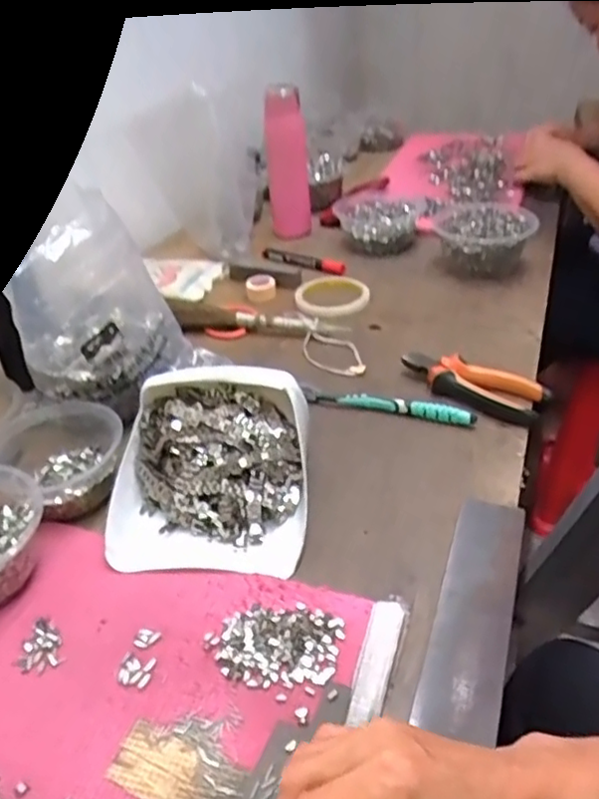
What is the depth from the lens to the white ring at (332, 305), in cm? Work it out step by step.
Opposite edges: (294, 297), (370, 297)
Real size across the view ≈ 10.1 cm
Apparent size = 370 - 294 = 76 px
Focal length ≈ 640 px
Distance from the camera = focal length × real size / apparent size = 640 × 10.1 / 76 = 85.1 cm
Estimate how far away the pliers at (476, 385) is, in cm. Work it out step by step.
Opposite edges: (400, 360), (545, 408)
Real size across the view ≈ 15.4 cm
Apparent size = √((545 - 400)² + (408 - 360)²) = 153 px
Distance from the camera = focal length × real size / apparent size = 640 × 15.4 / 153 = 64.4 cm
